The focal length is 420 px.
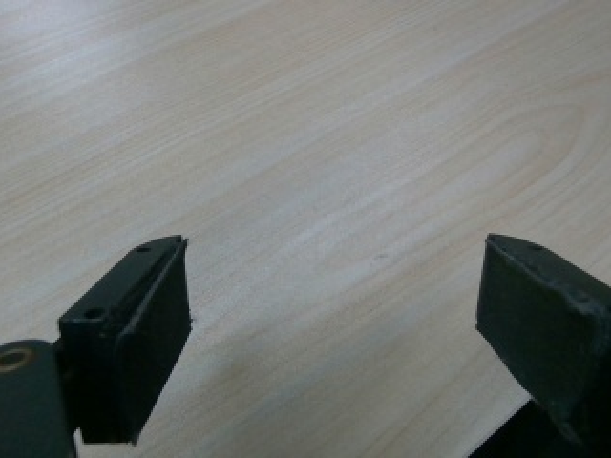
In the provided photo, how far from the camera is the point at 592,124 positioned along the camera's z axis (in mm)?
168

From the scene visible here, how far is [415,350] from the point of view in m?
0.126

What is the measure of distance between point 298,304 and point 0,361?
0.082 metres

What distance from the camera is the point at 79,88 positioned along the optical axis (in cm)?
16.9

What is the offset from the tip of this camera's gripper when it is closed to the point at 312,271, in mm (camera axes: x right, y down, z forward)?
(-6, 7, 23)

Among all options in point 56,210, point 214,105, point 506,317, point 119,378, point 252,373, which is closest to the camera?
point 119,378

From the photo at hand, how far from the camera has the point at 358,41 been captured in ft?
0.614

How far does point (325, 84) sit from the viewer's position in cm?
17.4

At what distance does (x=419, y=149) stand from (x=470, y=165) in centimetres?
2.0

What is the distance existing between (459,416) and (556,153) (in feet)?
0.354

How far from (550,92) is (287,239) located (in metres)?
0.131

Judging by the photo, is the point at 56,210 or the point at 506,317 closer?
the point at 506,317

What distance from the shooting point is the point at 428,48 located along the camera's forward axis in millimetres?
186

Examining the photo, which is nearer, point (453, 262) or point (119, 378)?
point (119, 378)

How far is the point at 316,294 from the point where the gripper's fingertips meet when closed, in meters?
0.024

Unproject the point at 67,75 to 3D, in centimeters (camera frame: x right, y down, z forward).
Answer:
(-10.0, -6.5, 17.3)

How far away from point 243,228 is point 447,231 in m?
0.071

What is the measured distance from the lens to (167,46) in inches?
7.16

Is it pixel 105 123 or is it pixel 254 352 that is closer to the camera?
pixel 254 352

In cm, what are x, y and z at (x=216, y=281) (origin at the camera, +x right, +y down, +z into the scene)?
(-2.9, 1.7, 13.4)

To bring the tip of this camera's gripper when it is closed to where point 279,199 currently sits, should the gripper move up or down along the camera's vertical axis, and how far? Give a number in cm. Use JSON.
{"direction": "up", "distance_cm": 1.8}

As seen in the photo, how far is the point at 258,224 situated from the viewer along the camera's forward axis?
14.4 centimetres

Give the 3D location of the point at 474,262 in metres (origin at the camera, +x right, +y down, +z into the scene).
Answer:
(0.057, 0.011, 0.139)

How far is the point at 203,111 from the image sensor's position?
0.166m

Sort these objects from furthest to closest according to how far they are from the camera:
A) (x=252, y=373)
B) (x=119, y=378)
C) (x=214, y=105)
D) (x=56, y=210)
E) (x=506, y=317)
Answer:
(x=214, y=105) > (x=56, y=210) > (x=252, y=373) > (x=506, y=317) > (x=119, y=378)

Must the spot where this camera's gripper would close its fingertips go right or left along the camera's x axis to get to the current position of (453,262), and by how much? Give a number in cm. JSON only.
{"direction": "right", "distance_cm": 4.1}

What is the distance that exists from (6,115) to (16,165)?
26mm
